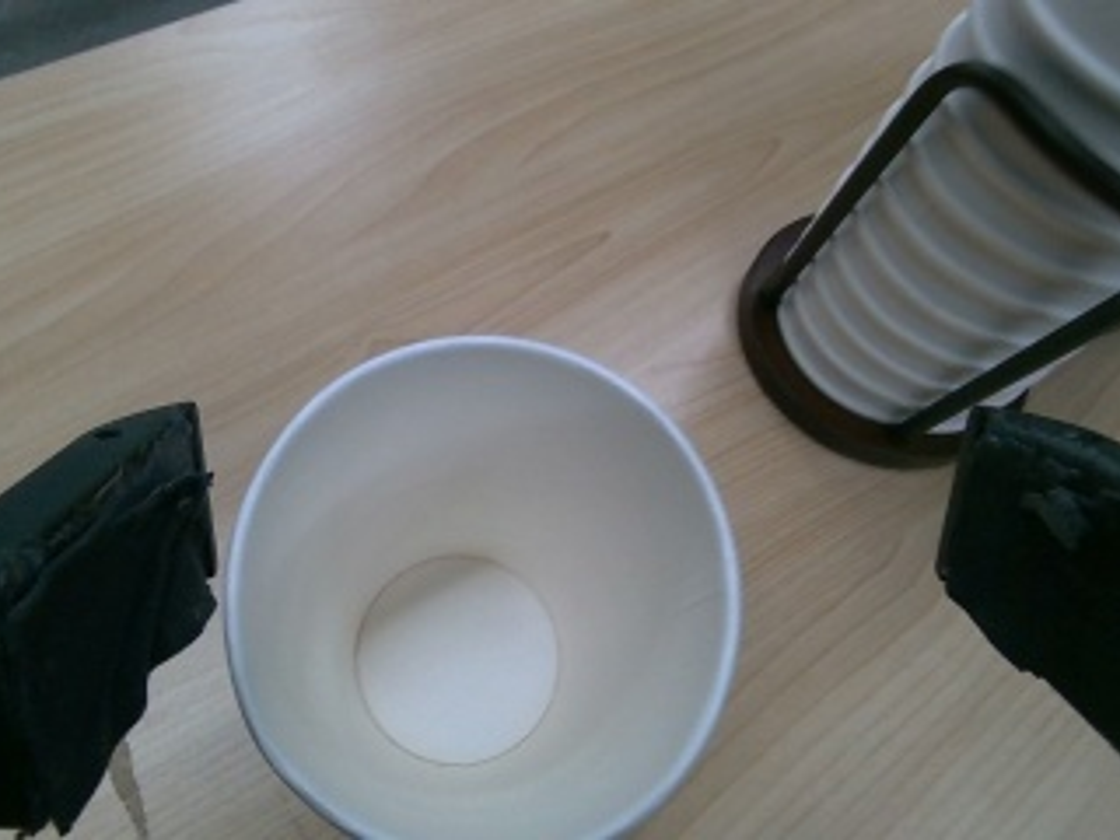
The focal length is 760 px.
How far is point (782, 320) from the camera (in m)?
0.267
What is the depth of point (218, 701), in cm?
21.2
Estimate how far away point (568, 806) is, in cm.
12.9
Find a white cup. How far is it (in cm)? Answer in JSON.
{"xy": [484, 596], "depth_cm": 22.8}
